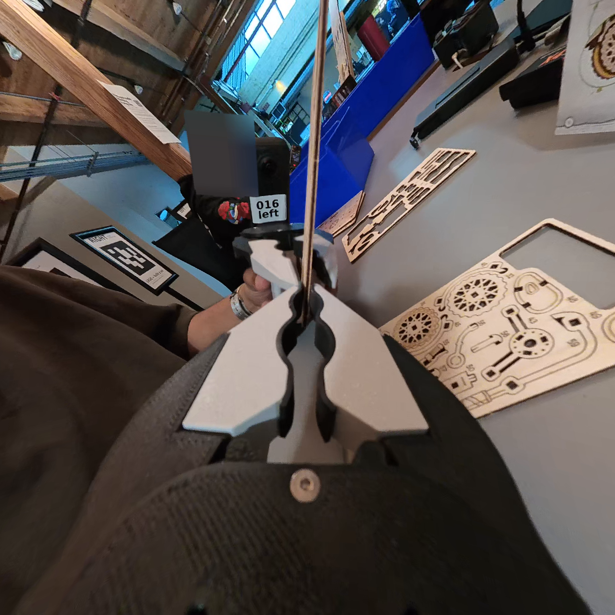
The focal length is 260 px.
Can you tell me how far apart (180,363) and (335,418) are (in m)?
0.353

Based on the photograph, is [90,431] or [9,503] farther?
[90,431]

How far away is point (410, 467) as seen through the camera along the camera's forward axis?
56mm

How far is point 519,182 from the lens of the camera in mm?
190

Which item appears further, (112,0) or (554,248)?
(112,0)

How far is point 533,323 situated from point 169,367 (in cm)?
38.0

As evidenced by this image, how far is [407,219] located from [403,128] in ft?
1.217

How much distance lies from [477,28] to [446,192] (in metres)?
0.423

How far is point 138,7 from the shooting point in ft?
11.191

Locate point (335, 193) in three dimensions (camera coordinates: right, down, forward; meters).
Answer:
(0.051, -0.208, 0.472)

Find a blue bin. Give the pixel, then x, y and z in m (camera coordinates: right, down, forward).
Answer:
(332, 173), at (0.044, -0.230, 0.442)

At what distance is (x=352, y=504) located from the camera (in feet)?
0.156

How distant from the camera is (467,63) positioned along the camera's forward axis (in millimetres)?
463

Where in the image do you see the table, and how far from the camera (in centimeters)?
(448, 211), 23.5 centimeters

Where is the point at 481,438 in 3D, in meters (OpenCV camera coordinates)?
(0.042, 0.032, 0.062)

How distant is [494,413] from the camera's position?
11.6 centimetres

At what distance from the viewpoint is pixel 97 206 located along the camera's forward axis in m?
3.655

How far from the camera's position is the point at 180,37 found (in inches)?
174.03
